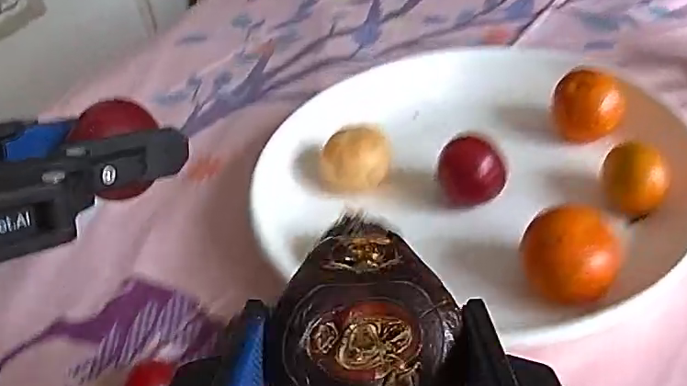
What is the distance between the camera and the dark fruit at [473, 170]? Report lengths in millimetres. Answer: 295 mm
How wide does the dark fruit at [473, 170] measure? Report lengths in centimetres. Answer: 3.5 cm
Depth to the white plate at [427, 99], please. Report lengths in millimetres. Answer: 403 mm
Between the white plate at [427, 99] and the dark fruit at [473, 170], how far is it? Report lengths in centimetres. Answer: 12.0 cm
